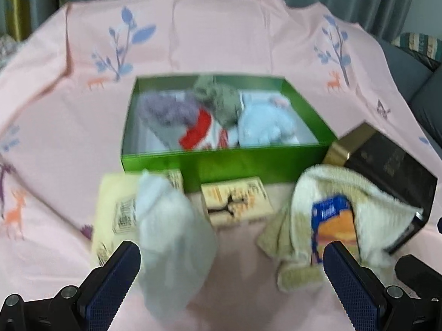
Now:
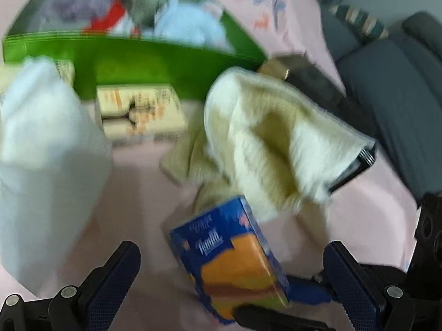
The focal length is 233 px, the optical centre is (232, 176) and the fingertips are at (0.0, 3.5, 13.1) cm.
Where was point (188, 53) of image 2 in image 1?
[268, 152]
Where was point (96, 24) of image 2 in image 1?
[190, 133]
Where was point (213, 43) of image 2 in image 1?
[287, 133]
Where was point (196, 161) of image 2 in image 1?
[283, 240]
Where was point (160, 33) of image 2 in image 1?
[243, 132]
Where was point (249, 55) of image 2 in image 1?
[320, 137]
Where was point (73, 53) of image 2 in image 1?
[179, 162]
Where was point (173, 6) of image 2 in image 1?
[248, 107]
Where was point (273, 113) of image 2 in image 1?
[339, 197]
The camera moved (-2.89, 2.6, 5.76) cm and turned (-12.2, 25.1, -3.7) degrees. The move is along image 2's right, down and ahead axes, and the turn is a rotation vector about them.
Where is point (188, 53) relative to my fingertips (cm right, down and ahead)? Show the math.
In image 1: (268, 152)
Lens distortion: too large to triangulate
Depth ≈ 18.0 cm
Right of the camera ≈ -3.9 cm
Down from the camera ≈ -10.8 cm
From the fingertips = (right, down, depth) - fingertips = (-3.9, -10.8, 18.0) - (0.0, 3.5, 13.1) = (-3.9, -14.3, 4.9) cm
Between the fingers? no
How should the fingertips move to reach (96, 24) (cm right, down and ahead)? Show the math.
In image 1: (190, 133)
Lens distortion: too large to triangulate
Depth ≈ 14.4 cm
Right of the camera ≈ -11.9 cm
Down from the camera ≈ -13.2 cm
From the fingertips = (right, down, depth) - fingertips = (-11.9, -13.2, 14.4) - (0.0, 3.5, 13.1) = (-11.9, -16.7, 1.3) cm
Between the fingers? no
